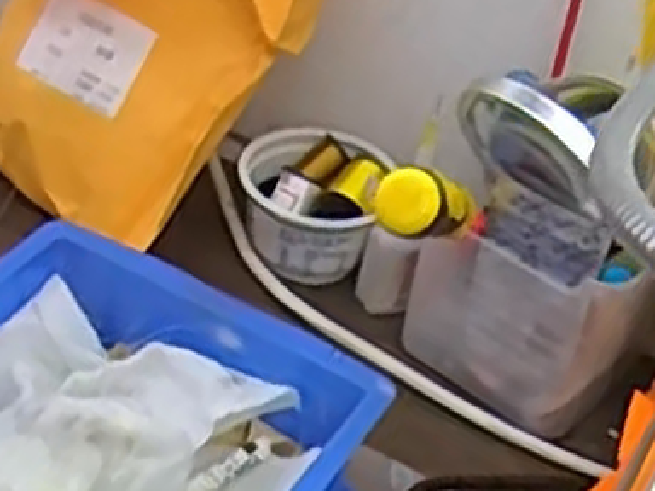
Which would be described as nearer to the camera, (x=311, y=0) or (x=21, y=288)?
(x=21, y=288)

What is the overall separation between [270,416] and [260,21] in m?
0.20

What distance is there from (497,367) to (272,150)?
0.17m

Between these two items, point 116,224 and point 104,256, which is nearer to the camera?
point 104,256

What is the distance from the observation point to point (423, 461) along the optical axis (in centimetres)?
59.4

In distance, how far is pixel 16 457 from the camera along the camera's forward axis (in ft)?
1.52

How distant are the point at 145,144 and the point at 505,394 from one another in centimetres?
22.4

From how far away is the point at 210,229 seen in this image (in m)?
0.69

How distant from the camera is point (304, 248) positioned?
65.4 cm

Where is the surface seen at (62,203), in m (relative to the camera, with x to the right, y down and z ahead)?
(-0.141, -0.022, 0.669)

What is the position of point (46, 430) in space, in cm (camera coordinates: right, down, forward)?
(-10.9, 7.2, 48.2)

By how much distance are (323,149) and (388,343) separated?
11.2 centimetres

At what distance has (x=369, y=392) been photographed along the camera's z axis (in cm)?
51.5

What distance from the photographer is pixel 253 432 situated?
547 millimetres

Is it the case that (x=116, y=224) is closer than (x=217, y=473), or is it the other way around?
(x=217, y=473)

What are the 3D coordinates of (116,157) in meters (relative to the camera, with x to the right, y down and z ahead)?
(-0.110, -0.046, 0.662)

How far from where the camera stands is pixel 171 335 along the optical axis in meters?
0.55

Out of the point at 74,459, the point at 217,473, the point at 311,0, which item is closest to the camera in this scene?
the point at 74,459

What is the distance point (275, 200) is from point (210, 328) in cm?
12.4

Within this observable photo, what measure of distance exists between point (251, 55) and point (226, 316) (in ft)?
0.52

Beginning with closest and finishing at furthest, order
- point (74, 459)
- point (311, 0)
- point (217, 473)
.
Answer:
point (74, 459), point (217, 473), point (311, 0)

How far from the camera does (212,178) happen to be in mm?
685

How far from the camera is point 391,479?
57.9 cm
